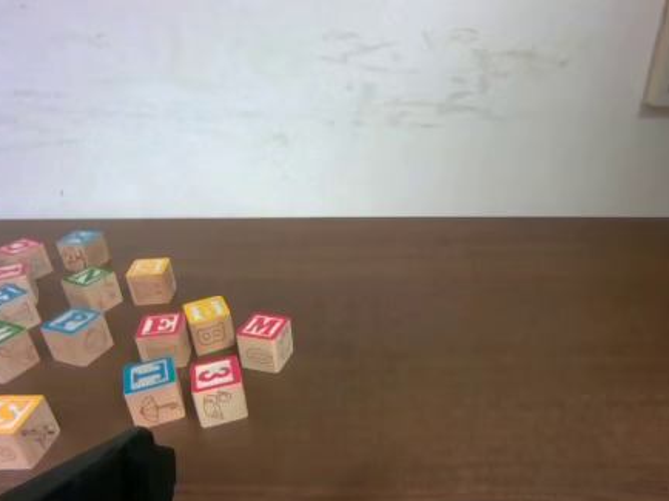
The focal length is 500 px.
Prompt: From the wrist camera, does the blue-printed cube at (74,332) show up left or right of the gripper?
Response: left

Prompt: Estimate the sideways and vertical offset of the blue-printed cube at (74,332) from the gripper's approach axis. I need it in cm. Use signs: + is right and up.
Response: -24.2, -11.6

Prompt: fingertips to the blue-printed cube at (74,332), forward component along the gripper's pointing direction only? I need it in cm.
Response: 23.8

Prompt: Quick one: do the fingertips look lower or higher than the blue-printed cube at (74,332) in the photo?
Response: lower

